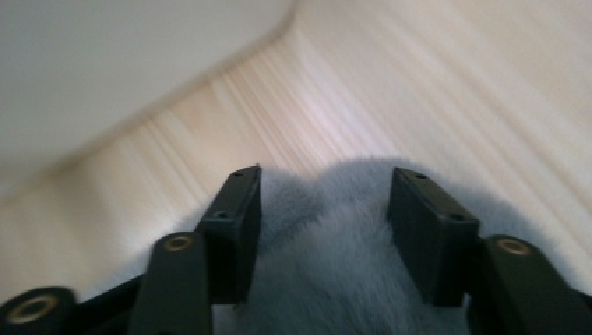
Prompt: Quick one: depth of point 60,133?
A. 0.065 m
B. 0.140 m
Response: B

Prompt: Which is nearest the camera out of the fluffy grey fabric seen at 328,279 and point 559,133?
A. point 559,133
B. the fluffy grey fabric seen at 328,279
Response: B

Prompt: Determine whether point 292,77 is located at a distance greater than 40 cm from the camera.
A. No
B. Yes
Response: A

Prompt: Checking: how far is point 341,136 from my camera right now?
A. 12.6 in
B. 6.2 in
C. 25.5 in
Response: B

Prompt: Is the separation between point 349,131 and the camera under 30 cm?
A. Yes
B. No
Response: A

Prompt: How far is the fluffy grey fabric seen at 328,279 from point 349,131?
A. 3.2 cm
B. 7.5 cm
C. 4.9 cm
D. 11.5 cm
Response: B

